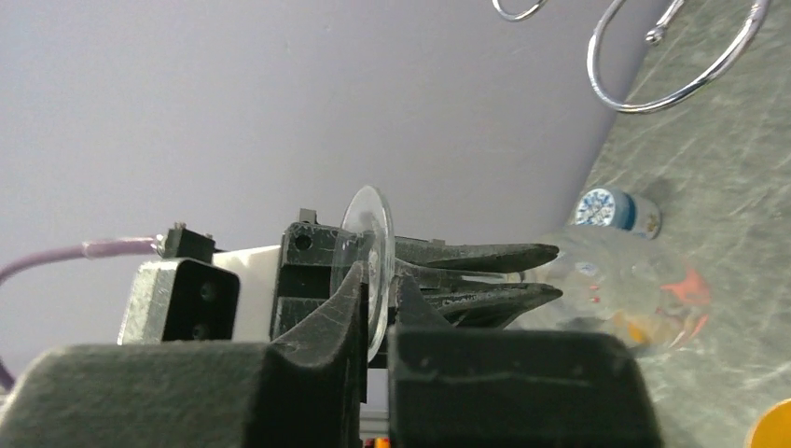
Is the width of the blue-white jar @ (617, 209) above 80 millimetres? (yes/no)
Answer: No.
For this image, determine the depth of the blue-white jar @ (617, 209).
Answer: 455 millimetres.
